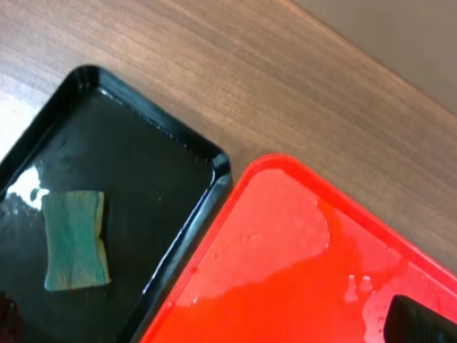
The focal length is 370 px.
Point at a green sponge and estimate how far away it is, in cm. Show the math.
Pixel: (78, 269)
Endpoints: (72, 191), (78, 287)
Apparent size = sqrt((78 - 72)^2 + (287 - 191)^2) = 96 px
Physical size: about 9.0 cm
Distance from the camera = focal length * physical size / apparent size = 370 * 9.0 / 96 = 34.7 cm
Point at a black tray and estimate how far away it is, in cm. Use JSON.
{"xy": [103, 142], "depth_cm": 38.6}
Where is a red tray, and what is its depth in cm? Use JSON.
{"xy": [268, 320], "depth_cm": 40.4}
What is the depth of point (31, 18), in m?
0.390
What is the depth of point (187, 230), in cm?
39.5
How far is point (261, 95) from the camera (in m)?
0.440
